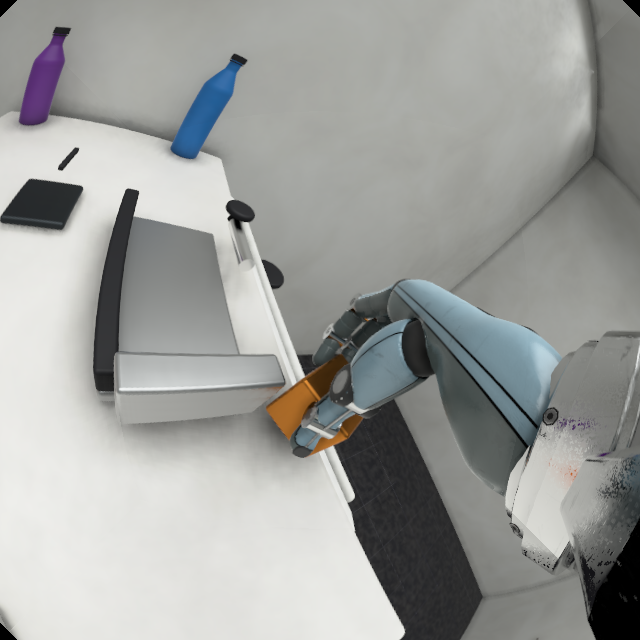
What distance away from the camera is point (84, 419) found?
0.374ft

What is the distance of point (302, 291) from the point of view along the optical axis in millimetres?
1107

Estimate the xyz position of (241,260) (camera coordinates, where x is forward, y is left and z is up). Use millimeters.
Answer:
(239, 74, 56)

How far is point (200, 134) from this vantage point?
14.42 inches

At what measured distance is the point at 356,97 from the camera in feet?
1.593

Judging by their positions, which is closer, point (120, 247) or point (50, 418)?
point (50, 418)

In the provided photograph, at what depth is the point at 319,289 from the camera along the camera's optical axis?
1.143 m

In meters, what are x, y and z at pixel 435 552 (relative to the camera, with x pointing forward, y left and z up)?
(1.207, -0.796, -1.603)

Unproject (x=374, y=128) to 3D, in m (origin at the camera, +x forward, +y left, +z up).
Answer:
(0.579, -0.147, 0.518)

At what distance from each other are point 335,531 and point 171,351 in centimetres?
19.8

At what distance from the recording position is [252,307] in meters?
0.283

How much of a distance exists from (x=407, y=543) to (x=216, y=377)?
1.802 metres

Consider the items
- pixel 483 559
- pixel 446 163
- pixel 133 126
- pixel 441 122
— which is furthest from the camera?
pixel 483 559

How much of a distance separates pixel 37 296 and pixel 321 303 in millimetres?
1149

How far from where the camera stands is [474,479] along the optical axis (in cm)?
145.4

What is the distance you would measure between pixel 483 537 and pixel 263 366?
7.760 ft

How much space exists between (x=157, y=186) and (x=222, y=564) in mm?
429

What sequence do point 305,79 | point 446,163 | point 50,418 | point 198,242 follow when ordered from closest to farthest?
point 50,418, point 198,242, point 305,79, point 446,163

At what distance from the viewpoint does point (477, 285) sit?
1620 millimetres

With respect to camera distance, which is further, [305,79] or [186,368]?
[305,79]

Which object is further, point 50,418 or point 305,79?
point 305,79

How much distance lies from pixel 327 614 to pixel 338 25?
0.871m

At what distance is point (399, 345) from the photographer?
104 mm
